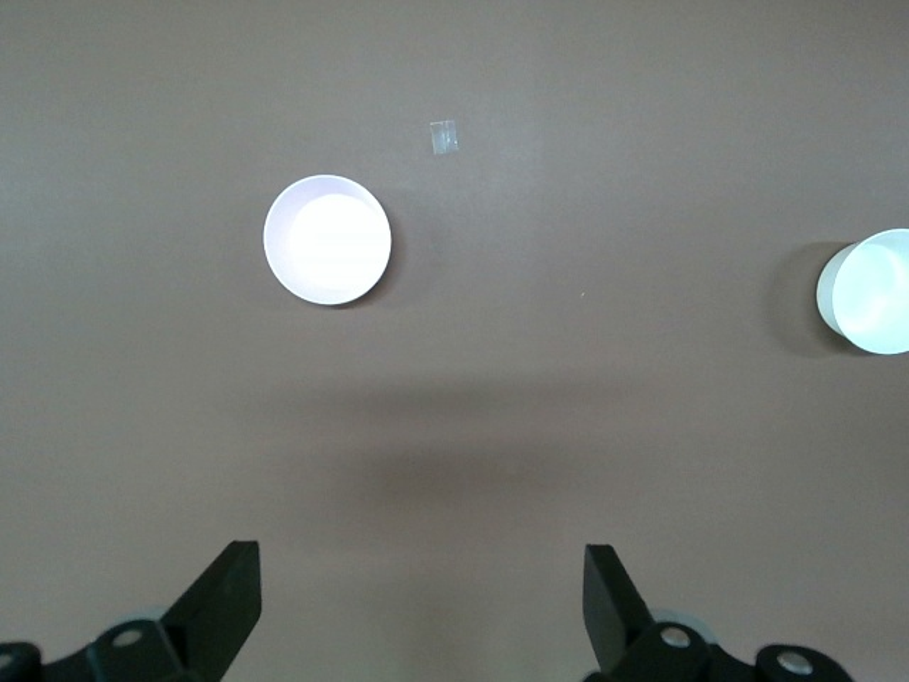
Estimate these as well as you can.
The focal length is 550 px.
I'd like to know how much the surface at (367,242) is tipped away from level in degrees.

5 deg

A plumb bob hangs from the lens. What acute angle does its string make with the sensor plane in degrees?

81 deg

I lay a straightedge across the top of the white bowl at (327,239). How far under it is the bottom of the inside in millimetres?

23 millimeters

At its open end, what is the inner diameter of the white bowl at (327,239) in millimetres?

114 millimeters

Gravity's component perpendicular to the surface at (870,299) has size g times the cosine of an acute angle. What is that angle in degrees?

8 deg

